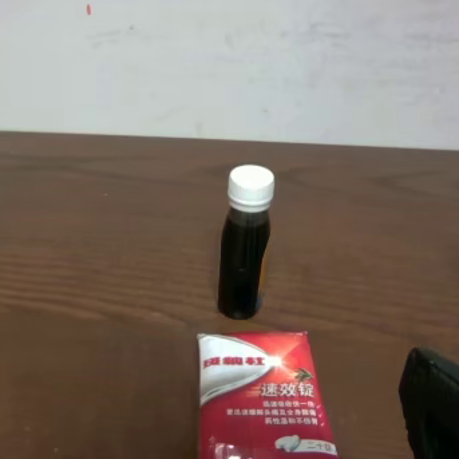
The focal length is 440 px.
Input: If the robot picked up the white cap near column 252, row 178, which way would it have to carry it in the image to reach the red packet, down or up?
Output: Down.
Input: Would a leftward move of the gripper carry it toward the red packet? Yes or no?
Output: No.
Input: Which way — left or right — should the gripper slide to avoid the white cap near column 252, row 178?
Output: Left.
